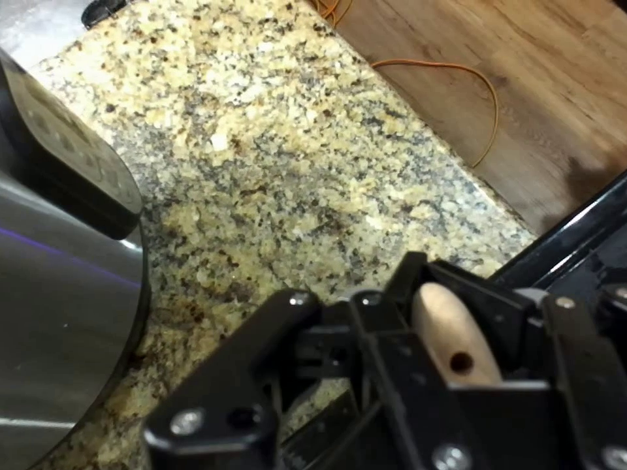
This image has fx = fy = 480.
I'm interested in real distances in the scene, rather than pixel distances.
point (511, 433)–point (96, 61) distance: 452 mm
depth reading for point (96, 61): 429 mm
camera range to point (405, 444): 75 mm
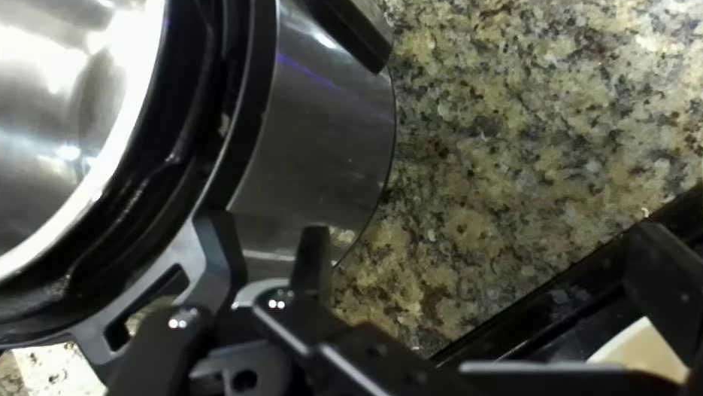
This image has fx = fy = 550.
point (58, 153)–point (175, 323) distance: 259 mm
depth reading for point (86, 261): 199 mm
camera range to point (58, 153): 324 mm
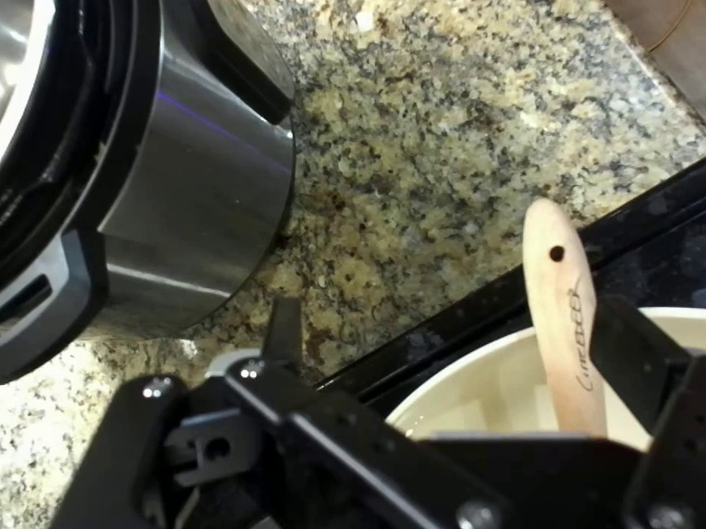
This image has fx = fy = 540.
point (593, 378)–point (454, 276) distance: 158 mm
depth reading for point (132, 345): 411 mm
camera range to point (367, 162): 374 mm
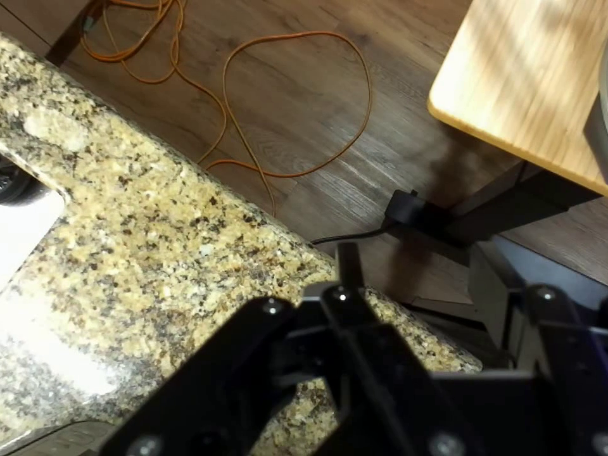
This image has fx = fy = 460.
point (410, 92)–point (77, 104) distance: 1060 mm
depth reading for point (73, 329): 429 mm
camera range to point (380, 220): 1291 mm
